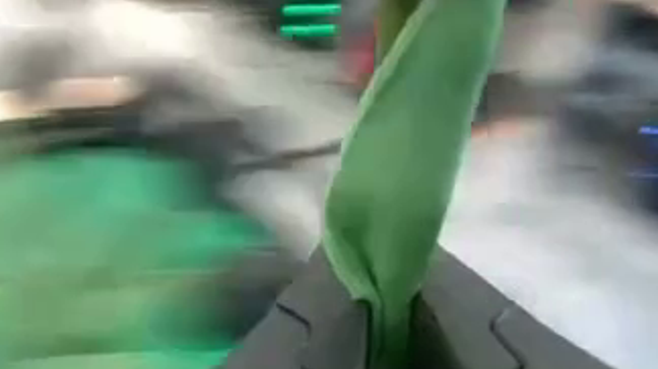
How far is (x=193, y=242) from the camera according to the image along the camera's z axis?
0.70 m

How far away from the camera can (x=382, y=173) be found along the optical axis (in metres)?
0.08

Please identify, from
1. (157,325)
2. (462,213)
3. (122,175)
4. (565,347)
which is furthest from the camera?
(462,213)

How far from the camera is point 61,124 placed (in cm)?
83.8

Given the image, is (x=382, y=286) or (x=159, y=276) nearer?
(x=382, y=286)

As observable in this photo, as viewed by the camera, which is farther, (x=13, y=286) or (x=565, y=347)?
(x=13, y=286)

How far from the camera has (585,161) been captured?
2.98m

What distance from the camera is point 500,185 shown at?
269.6cm

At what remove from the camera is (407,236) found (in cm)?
8.4

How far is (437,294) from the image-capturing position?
78 millimetres

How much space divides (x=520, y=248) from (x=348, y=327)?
2.35 m

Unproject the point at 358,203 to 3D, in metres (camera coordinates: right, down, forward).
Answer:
(0.004, 0.002, 0.085)

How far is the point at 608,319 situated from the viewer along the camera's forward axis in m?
2.08

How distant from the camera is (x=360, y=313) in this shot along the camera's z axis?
74 mm

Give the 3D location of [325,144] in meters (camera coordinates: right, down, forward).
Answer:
(-0.014, -0.162, 2.635)

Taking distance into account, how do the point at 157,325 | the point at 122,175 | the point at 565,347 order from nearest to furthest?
the point at 565,347, the point at 157,325, the point at 122,175

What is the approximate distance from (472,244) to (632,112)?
1116mm

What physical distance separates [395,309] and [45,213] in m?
0.68

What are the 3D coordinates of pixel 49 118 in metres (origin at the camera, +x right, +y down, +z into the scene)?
(-0.368, -0.087, 0.846)

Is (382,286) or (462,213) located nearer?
(382,286)

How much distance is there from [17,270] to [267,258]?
0.803ft

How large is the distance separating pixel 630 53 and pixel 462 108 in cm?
306.5
